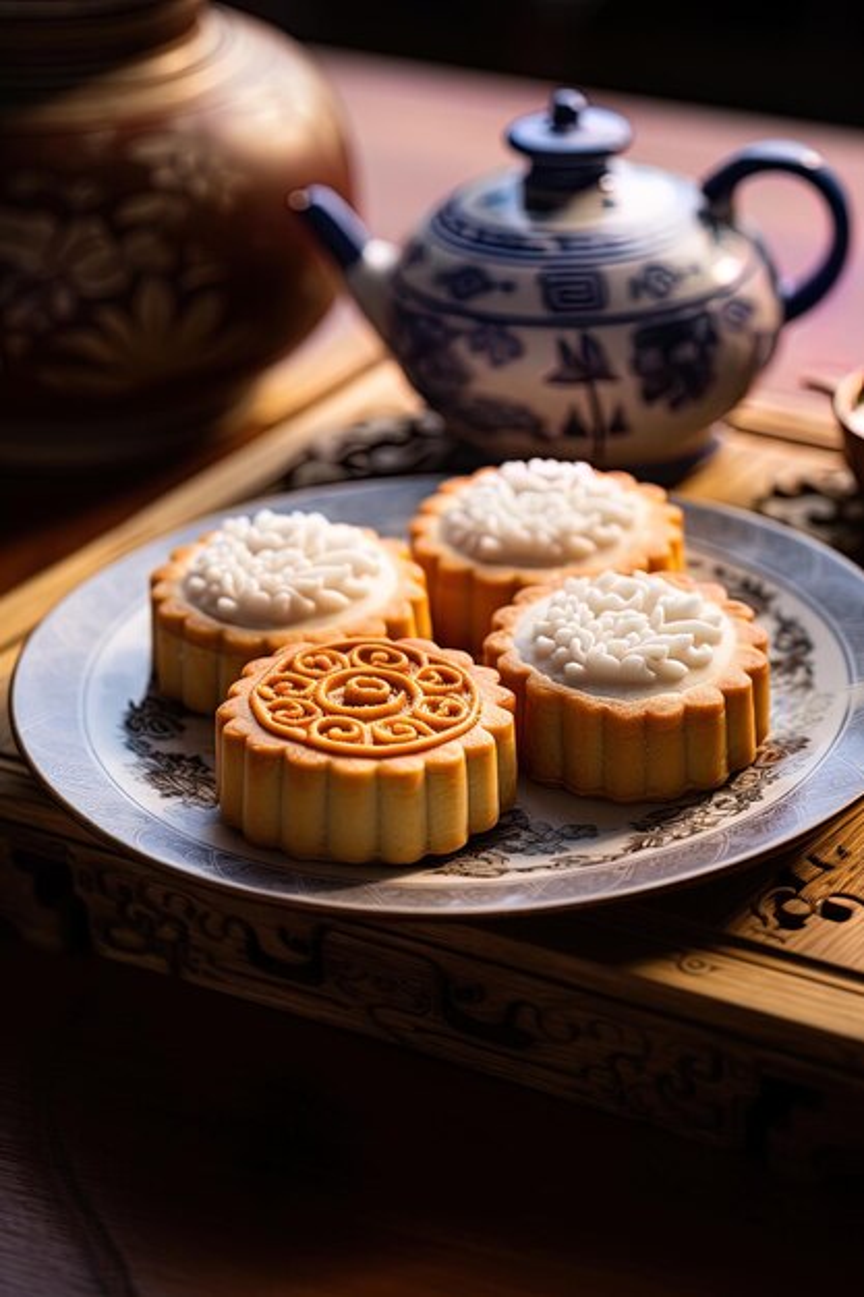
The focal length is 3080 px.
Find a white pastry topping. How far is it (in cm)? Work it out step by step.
Pixel: (624, 632)
Edges: (519, 632), (730, 635)
Size in pixels = √((730 - 519)² + (635 - 632)²) = 211 px
Physical size ≈ 4.9 cm
Depth = focal length × physical size / size in pixels = 3080 × 4.9 / 211 = 71.5 cm
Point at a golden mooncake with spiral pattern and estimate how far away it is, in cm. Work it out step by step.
Pixel: (365, 751)
Edges: (218, 757), (514, 744)
Size in pixels = √((514 - 218)² + (757 - 744)²) = 296 px
Physical size ≈ 6.6 cm
Depth = focal length × physical size / size in pixels = 3080 × 6.6 / 296 = 68.7 cm
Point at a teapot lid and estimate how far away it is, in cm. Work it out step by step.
Pixel: (568, 141)
Edges: (521, 152), (628, 123)
Size in pixels = √((628 - 521)² + (152 - 123)²) = 111 px
Physical size ≈ 3.0 cm
Depth = focal length × physical size / size in pixels = 3080 × 3.0 / 111 = 83.2 cm
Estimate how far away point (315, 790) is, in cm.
67.4
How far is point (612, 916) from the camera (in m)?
0.677
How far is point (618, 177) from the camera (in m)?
0.847
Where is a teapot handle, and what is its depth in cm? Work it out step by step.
Pixel: (807, 173)
Edges: (753, 146), (831, 284)
Size in pixels = √((831 - 753)² + (284 - 146)²) = 159 px
Physical size ≈ 4.4 cm
Depth = focal length × physical size / size in pixels = 3080 × 4.4 / 159 = 85.2 cm
